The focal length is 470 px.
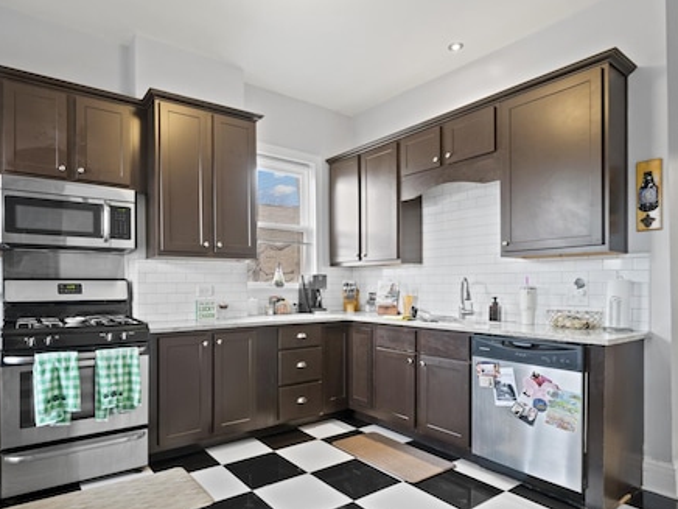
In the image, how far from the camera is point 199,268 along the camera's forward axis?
3.70 meters

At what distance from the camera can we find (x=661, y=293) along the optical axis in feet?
9.61

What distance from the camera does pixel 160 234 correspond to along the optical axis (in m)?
3.27

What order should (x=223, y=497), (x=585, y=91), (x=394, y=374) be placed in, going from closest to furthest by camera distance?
(x=223, y=497) < (x=585, y=91) < (x=394, y=374)

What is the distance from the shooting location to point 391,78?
4383 mm

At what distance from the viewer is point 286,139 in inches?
182

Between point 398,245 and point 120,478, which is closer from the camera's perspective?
point 120,478

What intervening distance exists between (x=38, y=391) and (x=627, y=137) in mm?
3798

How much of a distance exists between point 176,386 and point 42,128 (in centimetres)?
193

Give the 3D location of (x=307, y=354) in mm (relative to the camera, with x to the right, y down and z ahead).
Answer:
(-275, 816, 3812)

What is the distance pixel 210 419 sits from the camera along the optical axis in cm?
321

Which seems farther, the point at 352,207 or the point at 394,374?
the point at 352,207

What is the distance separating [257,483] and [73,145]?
8.19ft

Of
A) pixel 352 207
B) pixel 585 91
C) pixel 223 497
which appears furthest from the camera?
pixel 352 207

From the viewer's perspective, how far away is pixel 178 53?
12.1 ft

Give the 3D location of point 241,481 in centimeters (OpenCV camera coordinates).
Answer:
(-59, 136, 272)

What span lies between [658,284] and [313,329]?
230 cm

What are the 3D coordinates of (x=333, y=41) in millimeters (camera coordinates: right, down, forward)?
(-60, -1643, 3687)

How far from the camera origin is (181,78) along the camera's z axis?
3692mm

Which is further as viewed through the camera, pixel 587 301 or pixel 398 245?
pixel 398 245

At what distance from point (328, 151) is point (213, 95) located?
4.83ft

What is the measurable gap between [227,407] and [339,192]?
94.8 inches

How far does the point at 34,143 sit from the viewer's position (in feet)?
9.45
